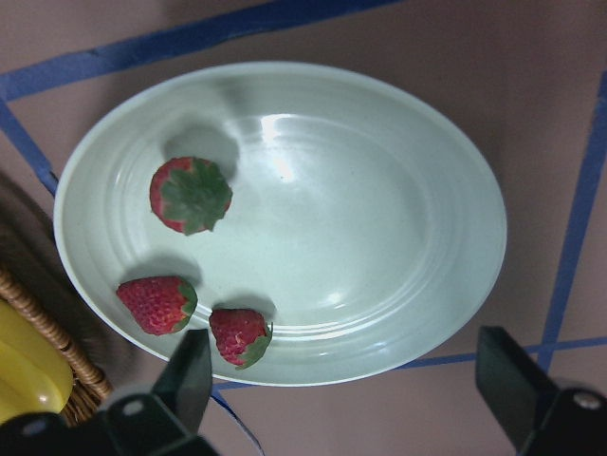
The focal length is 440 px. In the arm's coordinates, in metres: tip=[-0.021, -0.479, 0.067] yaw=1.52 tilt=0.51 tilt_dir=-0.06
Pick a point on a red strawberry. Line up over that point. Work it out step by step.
Red strawberry: at (161, 303)
Where the gripper would land: (337, 220)
Error right in the image ~ -0.085 m
Error up in the image ~ -0.035 m
Image right, in the arm's axes = (cos(yaw), sin(yaw)) = (cos(1.52), sin(1.52)) = (0.051, 0.999)
Image up, in the arm's axes = (-sin(yaw), cos(yaw)) = (-0.999, 0.051)
Move = error right * image right + error up * image up = -0.085 * (0.051, 0.999) + (-0.035) * (-0.999, 0.051) = (0.031, -0.087) m
New position = tip + move = (-0.021, -0.479) + (0.031, -0.087) = (0.010, -0.566) m
Length of the move = sqrt(0.031**2 + (-0.087)**2) = 0.092 m
Lined up to begin with (within 0.02 m)? 0.092 >= 0.02, so no
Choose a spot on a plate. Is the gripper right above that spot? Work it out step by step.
Plate: at (361, 233)
Where the gripper would land: (337, 220)
Error right in the image ~ 0.012 m
Error up in the image ~ -0.008 m
Image right, in the arm's axes = (cos(yaw), sin(yaw)) = (cos(1.52), sin(1.52)) = (0.051, 0.999)
Image up, in the arm's axes = (-sin(yaw), cos(yaw)) = (-0.999, 0.051)
Move = error right * image right + error up * image up = 0.012 * (0.051, 0.999) + (-0.008) * (-0.999, 0.051) = (0.009, 0.012) m
New position = tip + move = (-0.021, -0.479) + (0.009, 0.012) = (-0.012, -0.467) m
Length of the move = sqrt(0.009**2 + 0.012**2) = 0.015 m
Lined up (within 0.02 m)? 0.015 < 0.02, so yes
